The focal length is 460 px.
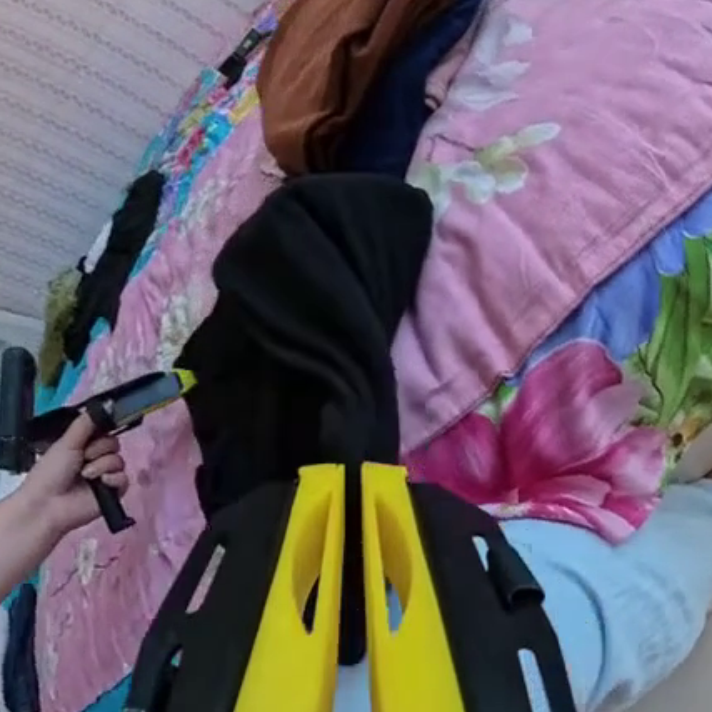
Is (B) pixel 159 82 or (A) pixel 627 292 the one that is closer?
(A) pixel 627 292

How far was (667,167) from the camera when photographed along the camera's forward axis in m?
0.280

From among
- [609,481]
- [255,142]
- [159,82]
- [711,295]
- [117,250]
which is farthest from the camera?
[159,82]

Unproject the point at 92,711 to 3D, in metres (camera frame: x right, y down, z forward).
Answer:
(-0.529, 0.667, 0.646)

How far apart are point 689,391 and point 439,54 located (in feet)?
1.390

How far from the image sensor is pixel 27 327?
230.7cm

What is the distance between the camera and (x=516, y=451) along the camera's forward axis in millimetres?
334

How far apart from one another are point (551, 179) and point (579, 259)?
0.262 ft

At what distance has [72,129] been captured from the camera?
6.253 feet

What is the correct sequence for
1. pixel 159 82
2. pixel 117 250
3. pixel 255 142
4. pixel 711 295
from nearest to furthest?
pixel 711 295 → pixel 255 142 → pixel 117 250 → pixel 159 82

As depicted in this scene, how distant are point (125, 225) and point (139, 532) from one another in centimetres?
106.8

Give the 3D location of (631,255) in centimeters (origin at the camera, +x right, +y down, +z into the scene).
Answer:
(18.3, -7.5, 28.7)

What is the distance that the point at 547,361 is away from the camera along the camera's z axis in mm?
320

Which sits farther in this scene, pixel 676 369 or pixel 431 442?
pixel 431 442

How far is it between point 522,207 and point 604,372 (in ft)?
0.469

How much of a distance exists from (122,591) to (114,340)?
649 mm

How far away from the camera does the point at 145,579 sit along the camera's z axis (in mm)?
563

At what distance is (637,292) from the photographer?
0.286 metres

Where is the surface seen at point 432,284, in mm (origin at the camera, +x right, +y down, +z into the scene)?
(64, -61, 395)

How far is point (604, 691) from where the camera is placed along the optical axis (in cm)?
25.9

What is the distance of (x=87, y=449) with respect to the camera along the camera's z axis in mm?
384

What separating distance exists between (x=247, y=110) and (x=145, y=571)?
1.031 m
